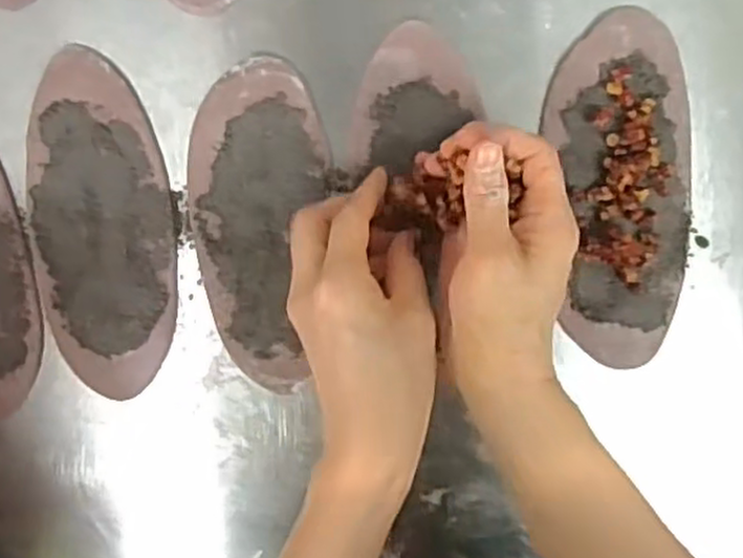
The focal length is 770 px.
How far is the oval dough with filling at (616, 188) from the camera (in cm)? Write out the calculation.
Opposite edges: (612, 7), (619, 369)
Actual span ≈ 20.6 cm
Span in the image = √((619 − 612)² + (369 − 7)²) = 362 px
Distance from the camera = focal length × actual span ÷ span in the image = 770 × 20.6 ÷ 362 = 43.8 cm
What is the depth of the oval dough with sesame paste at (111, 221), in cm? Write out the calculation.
Opposite edges: (100, 52), (100, 396)
Actual span ≈ 19.9 cm
Span in the image = 396 − 52 = 344 px
Distance from the camera = focal length × actual span ÷ span in the image = 770 × 19.9 ÷ 344 = 44.5 cm
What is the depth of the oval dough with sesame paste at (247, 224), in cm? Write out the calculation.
Opposite edges: (271, 55), (236, 367)
Actual span ≈ 18.2 cm
Span in the image = √((271 − 236)² + (367 − 55)²) = 314 px
Distance from the camera = focal length × actual span ÷ span in the image = 770 × 18.2 ÷ 314 = 44.6 cm
